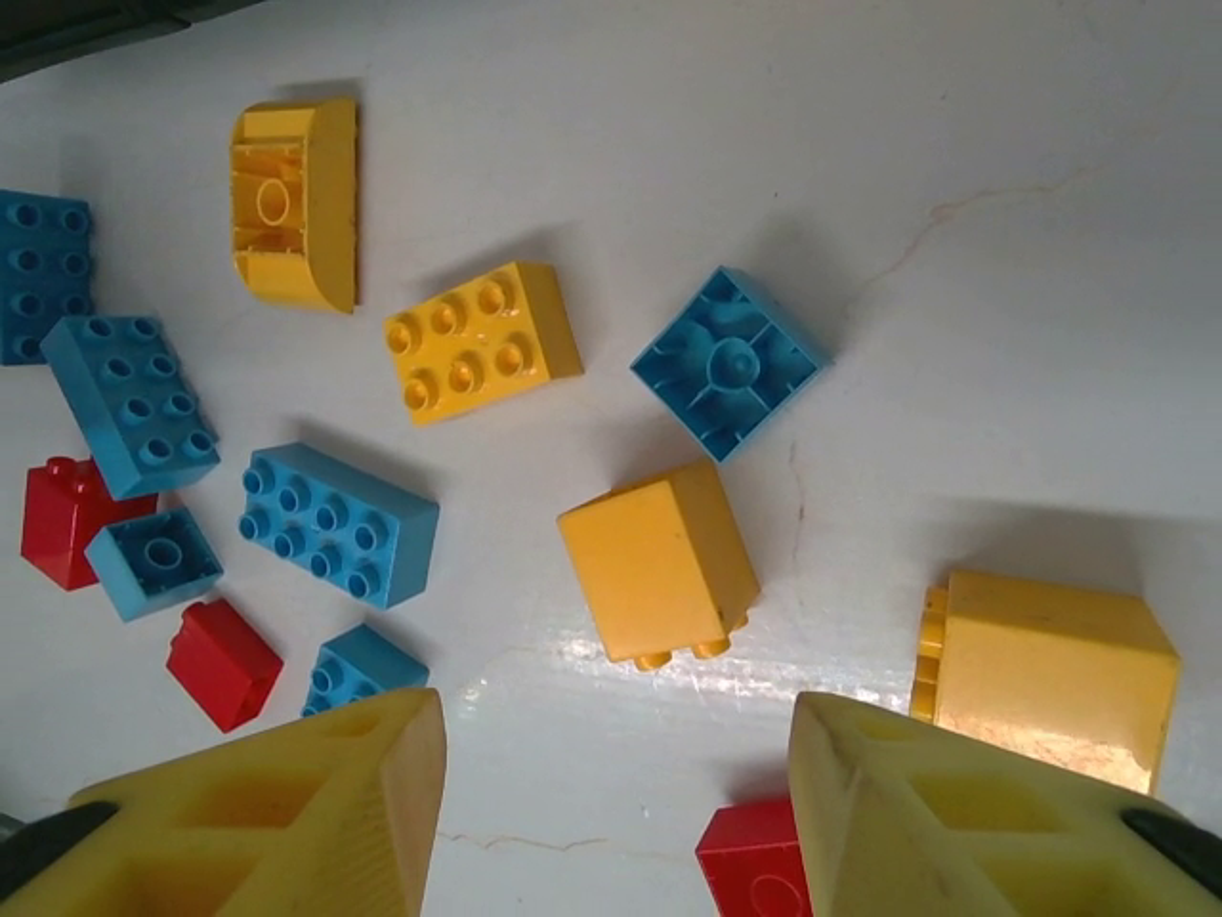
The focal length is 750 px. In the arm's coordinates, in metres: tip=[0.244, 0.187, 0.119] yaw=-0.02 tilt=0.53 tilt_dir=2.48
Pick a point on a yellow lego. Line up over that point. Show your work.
Yellow lego: pixel (659, 558)
Going straight down, the gripper lands at: (795, 533)
Error right in the picture ~ -0.024 m
Error up in the picture ~ -0.001 m
Picture right, in the arm's axes = (cos(yaw), sin(yaw)) = (cos(-0.02), sin(-0.02)) = (1.000, -0.020)
Picture up, in the arm's axes = (-sin(yaw), cos(yaw)) = (0.020, 1.000)
Move = error right * picture right + error up * picture up = -0.024 * (1.000, -0.020) + (-0.001) * (0.020, 1.000) = (-0.024, -0.001) m
Goal = tip + move = (0.244, 0.187) + (-0.024, -0.001) = (0.220, 0.186) m
Distance to move = sqrt((-0.024)**2 + (-0.001)**2) = 0.024 m
Lined up to begin with (within 0.02 m)? 0.024 >= 0.02, so no
